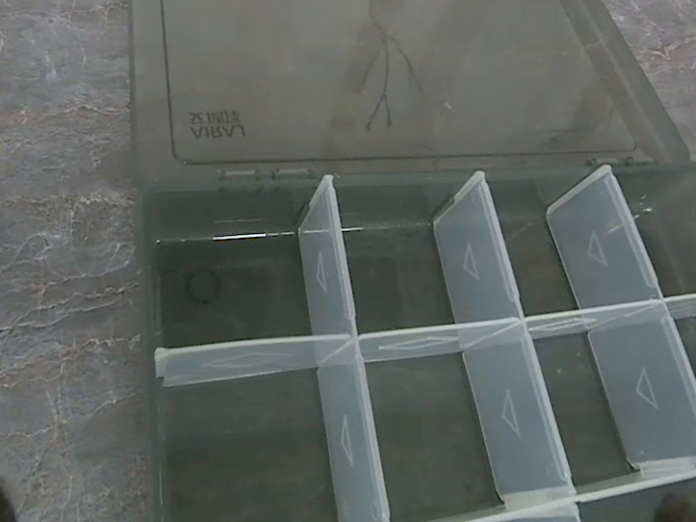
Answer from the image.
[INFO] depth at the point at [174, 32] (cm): 32
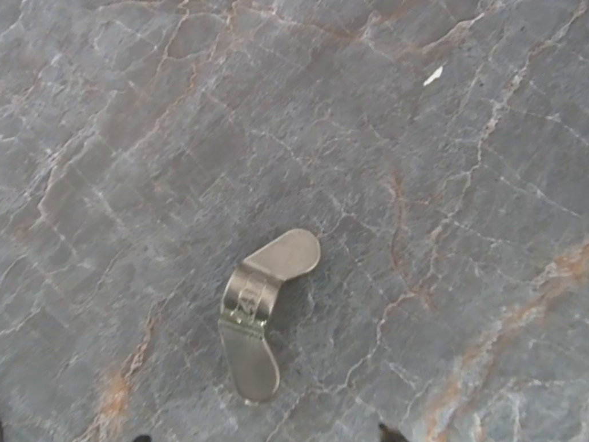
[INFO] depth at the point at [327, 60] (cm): 15
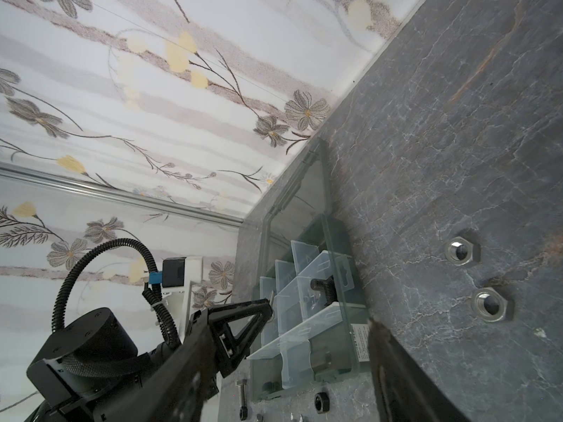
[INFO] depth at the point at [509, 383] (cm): 17
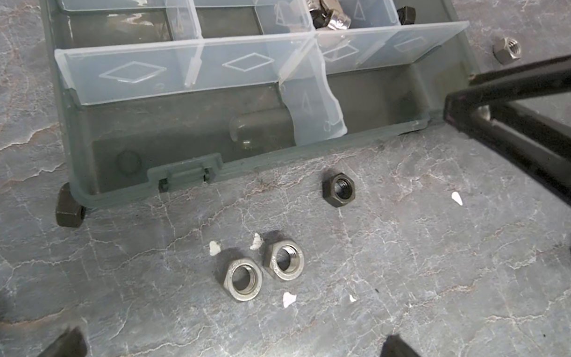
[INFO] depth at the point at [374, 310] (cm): 24
